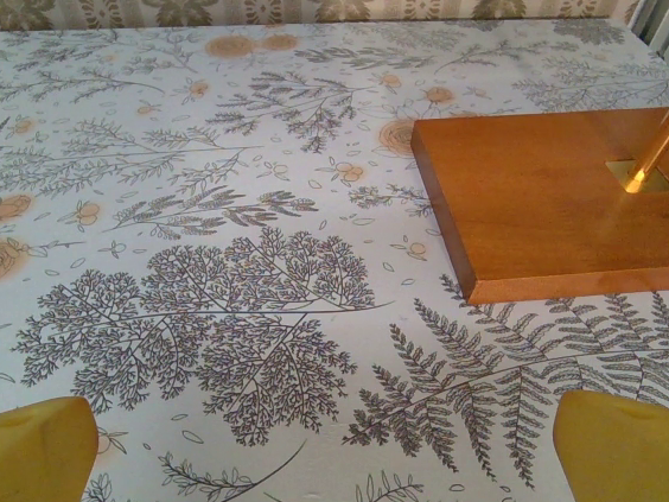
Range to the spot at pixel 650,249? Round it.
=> around 21 cm
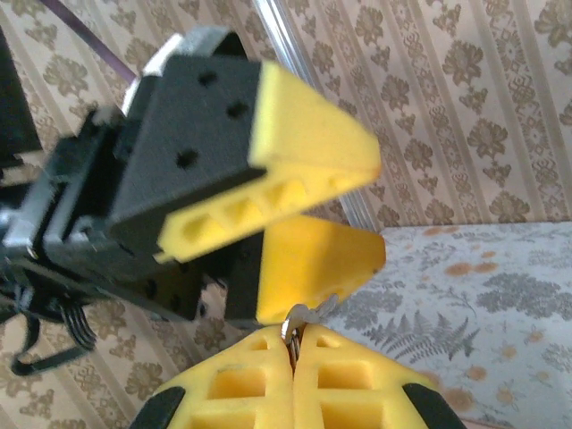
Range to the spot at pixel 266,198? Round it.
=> around 8 cm
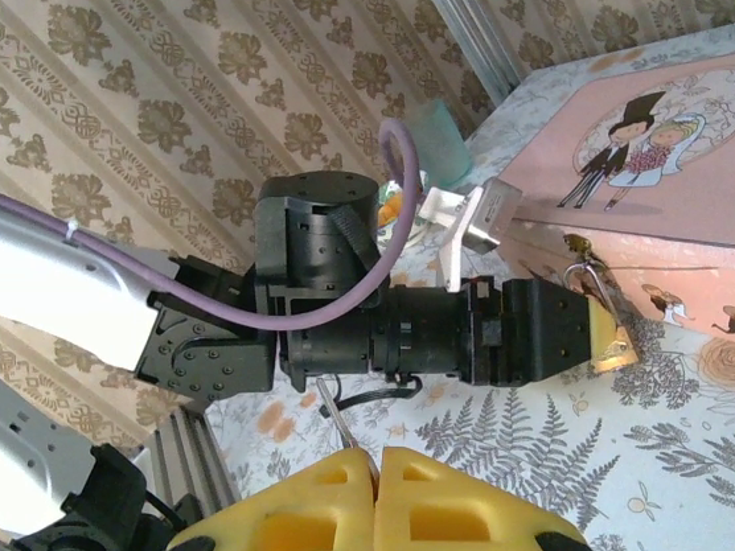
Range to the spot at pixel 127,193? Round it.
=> around 67 cm
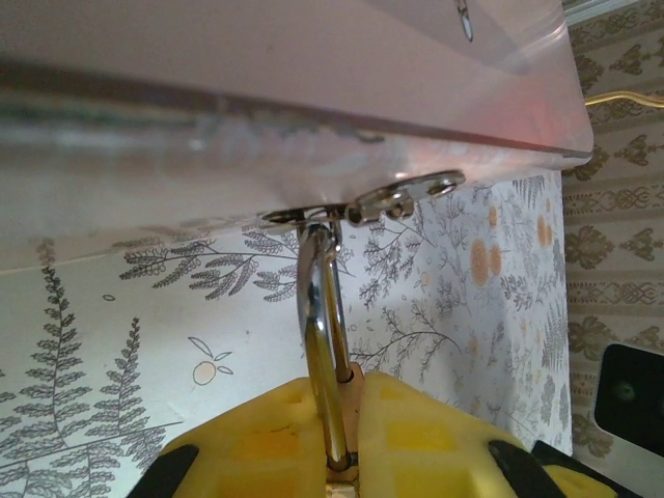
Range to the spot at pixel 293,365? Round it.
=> around 17 cm
